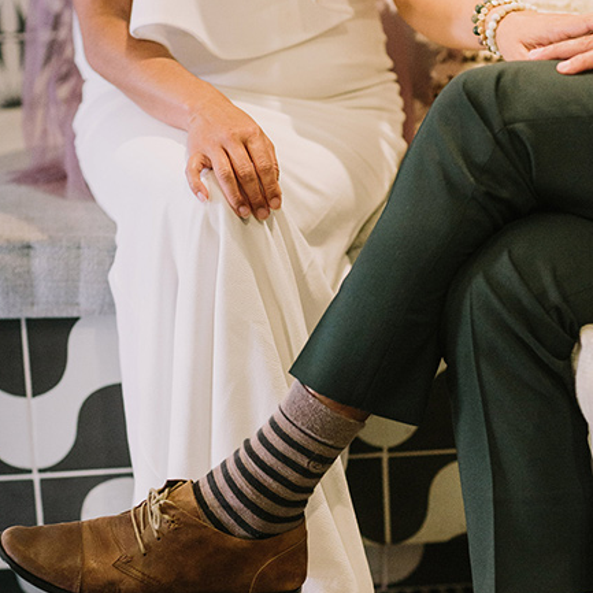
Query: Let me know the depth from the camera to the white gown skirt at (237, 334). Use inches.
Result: 61.9 inches
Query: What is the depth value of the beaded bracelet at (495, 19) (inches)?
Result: 67.8 inches
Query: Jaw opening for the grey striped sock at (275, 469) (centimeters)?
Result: 8.1 centimeters
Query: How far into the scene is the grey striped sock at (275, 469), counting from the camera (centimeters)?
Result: 147.9 centimeters
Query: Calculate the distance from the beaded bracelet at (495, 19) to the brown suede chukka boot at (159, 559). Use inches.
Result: 27.3 inches
